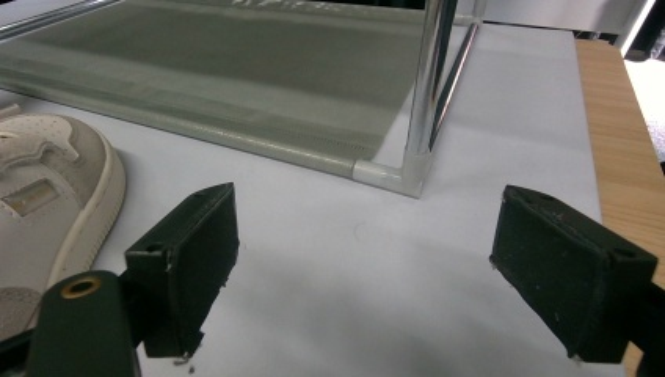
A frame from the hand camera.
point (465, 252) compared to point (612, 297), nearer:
Point (612, 297).
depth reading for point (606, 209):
0.18 metres.
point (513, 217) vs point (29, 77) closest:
Point (513, 217).
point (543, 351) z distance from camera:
0.12 metres.
